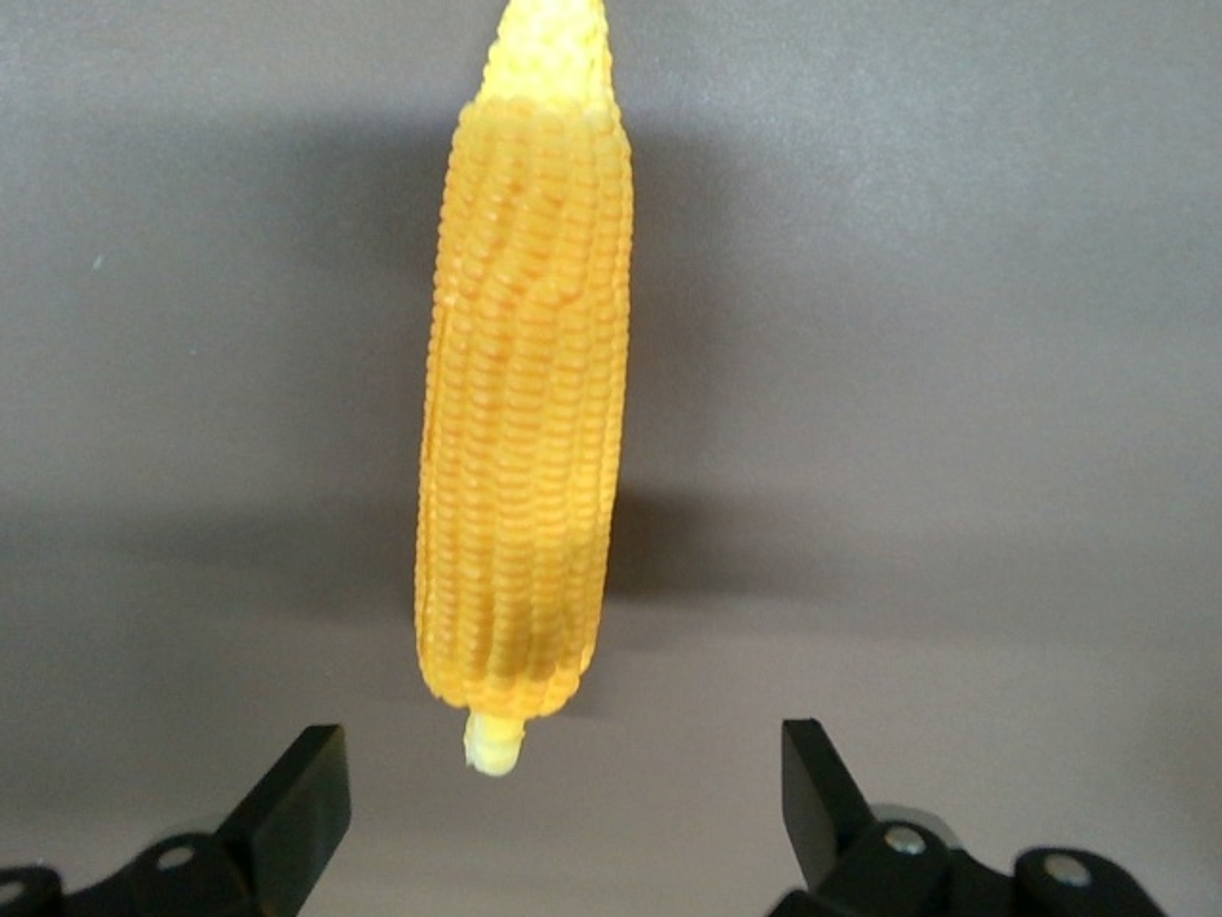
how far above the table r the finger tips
Approx. 6.4 centimetres
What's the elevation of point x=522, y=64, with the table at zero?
Approx. 2.9 centimetres
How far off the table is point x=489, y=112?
Approx. 3.1 centimetres
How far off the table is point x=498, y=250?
Approx. 3.7 centimetres
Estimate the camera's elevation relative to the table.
Approx. 19.2 centimetres
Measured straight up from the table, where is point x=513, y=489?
Approx. 4.0 centimetres
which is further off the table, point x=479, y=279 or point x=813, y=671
Point x=479, y=279
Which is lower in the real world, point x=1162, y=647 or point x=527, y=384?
Point x=1162, y=647
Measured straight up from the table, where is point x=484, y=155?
Approx. 3.4 centimetres
